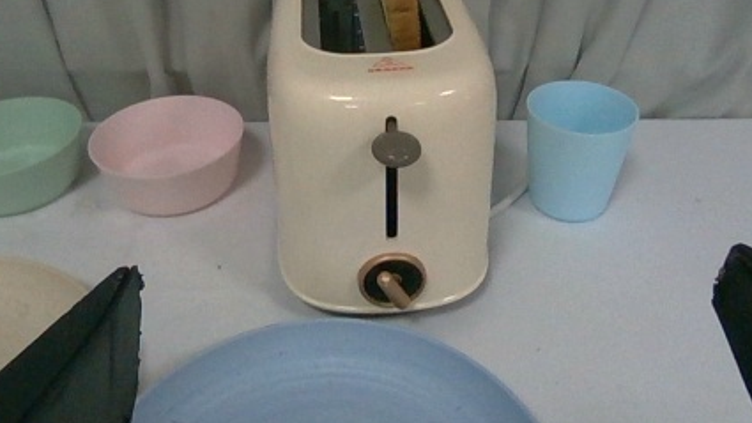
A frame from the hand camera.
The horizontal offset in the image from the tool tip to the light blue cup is fifteen centimetres to the right.
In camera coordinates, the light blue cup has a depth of forty-eight centimetres.
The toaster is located twenty-six centimetres from the end effector's fingertips.
